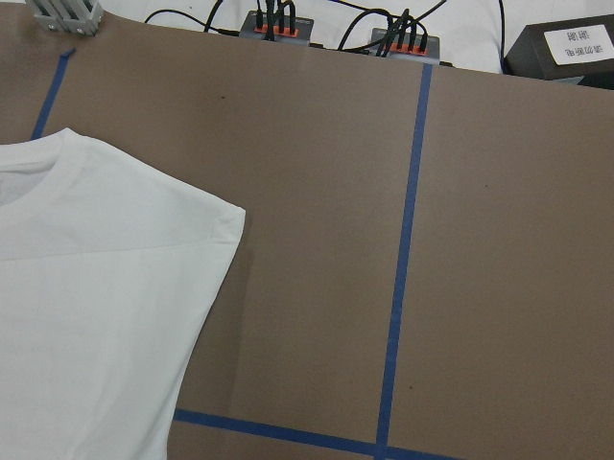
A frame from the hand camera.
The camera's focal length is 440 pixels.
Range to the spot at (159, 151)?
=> 18.4 inches
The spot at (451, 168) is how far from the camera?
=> 18.2 inches
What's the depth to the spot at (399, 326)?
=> 16.4 inches
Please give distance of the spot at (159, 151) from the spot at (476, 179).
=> 13.0 inches
